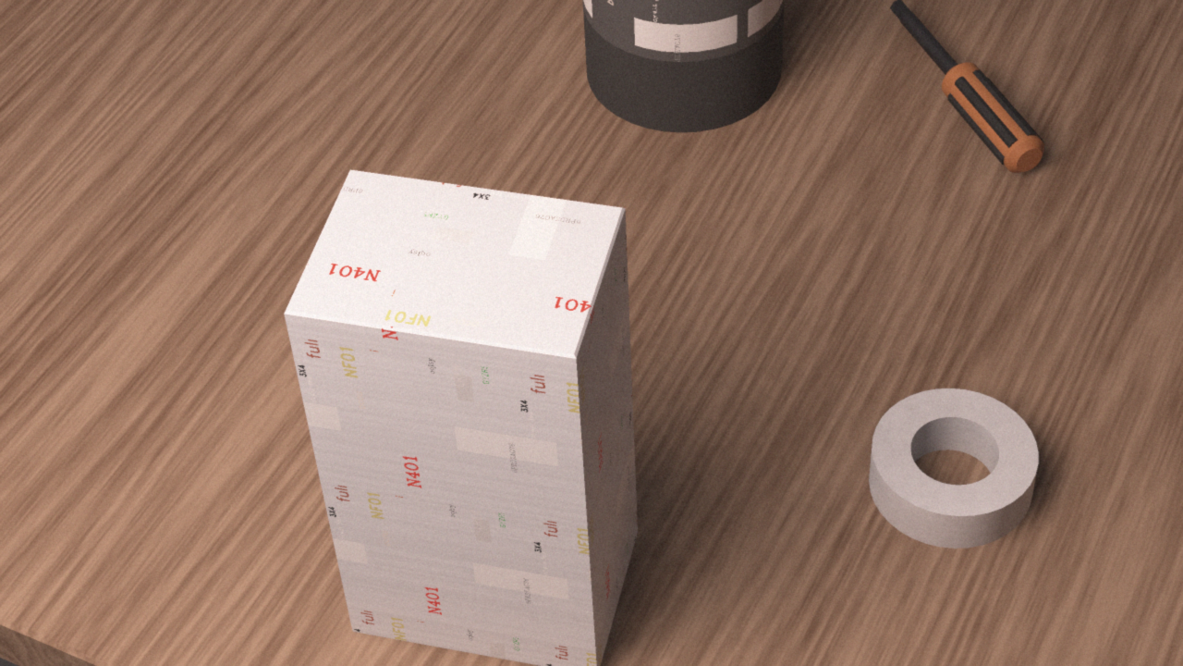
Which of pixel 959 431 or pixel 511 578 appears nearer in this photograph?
pixel 511 578

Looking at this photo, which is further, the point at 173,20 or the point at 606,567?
the point at 173,20

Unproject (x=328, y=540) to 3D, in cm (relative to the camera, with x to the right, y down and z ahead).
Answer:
(-9.7, 7.6, 76.9)

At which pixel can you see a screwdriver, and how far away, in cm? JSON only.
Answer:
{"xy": [979, 101], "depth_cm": 89.1}

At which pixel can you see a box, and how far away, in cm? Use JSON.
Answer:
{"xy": [472, 414], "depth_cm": 63.4}

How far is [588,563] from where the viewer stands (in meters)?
0.68

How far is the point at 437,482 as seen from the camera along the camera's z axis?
663mm

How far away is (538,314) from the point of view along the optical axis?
2.015 ft

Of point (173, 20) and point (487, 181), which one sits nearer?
point (487, 181)

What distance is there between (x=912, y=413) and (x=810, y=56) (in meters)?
0.23

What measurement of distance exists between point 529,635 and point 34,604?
0.18 meters

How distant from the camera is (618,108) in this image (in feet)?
3.01

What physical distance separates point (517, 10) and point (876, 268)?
0.23 m

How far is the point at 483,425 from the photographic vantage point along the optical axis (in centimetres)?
63.6

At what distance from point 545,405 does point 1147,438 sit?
27.8cm

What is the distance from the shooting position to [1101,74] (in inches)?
36.51

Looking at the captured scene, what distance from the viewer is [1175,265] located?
0.85 m

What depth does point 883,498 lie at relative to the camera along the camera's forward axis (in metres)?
0.76

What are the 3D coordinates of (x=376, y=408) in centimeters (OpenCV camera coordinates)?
(-6.6, 2.3, 64.3)
